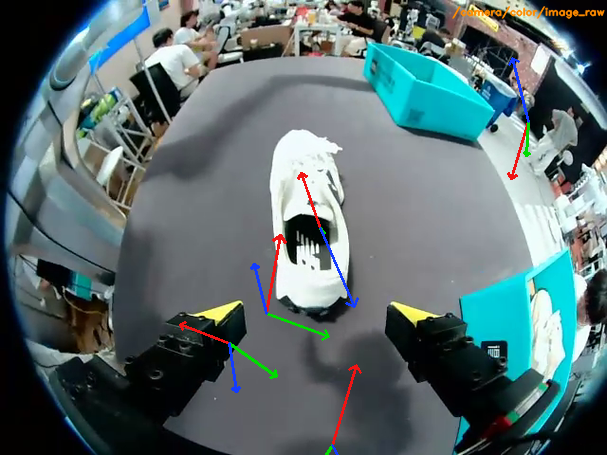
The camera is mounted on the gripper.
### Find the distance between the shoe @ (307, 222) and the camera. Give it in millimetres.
257 mm.

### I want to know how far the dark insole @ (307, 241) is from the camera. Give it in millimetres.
248 mm.

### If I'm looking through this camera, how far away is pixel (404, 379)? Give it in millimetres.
209 mm.

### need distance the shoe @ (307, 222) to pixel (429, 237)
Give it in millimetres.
209 mm.

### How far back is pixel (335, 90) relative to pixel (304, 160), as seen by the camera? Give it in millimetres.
231 mm.

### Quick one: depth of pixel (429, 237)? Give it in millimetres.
300 mm.

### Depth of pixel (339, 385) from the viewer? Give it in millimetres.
209 mm.

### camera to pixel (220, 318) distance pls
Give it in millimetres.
87 mm.

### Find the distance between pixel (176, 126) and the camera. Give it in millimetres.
414 mm.

